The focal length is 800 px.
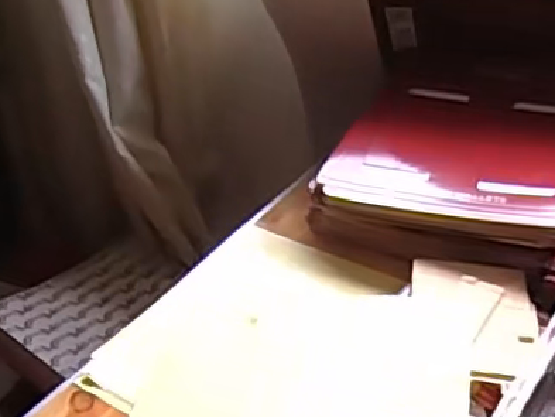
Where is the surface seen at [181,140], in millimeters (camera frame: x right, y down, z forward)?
(-129, -91, 1072)

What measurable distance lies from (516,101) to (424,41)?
11.6cm

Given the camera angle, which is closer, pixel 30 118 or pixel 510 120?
pixel 510 120

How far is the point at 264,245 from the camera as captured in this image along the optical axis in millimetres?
703

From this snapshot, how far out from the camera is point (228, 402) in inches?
21.56

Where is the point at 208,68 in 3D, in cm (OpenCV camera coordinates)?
(-9.0, -18.1, 103.7)

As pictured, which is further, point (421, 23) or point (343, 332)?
point (421, 23)

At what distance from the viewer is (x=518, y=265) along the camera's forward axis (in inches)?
25.00

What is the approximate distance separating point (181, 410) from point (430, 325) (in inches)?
7.30

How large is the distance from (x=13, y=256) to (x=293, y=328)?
2.779 ft

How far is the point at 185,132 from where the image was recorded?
106.9cm

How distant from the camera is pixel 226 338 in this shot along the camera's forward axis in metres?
0.60

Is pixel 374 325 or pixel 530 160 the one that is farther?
pixel 530 160

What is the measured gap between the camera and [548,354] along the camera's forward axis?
561 mm

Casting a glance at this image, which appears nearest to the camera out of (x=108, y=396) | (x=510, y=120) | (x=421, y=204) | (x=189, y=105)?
(x=108, y=396)

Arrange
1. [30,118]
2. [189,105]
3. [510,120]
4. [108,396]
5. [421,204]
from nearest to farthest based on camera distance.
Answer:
[108,396], [421,204], [510,120], [189,105], [30,118]

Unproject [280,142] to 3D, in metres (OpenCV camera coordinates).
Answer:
(0.002, -0.090, 1.103)

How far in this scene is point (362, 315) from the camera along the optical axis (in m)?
0.61

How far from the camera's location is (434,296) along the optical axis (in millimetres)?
615

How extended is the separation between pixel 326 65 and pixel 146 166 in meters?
0.28

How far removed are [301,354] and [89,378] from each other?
0.505ft

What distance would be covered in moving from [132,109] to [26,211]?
39.7 centimetres

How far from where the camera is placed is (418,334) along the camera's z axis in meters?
0.58
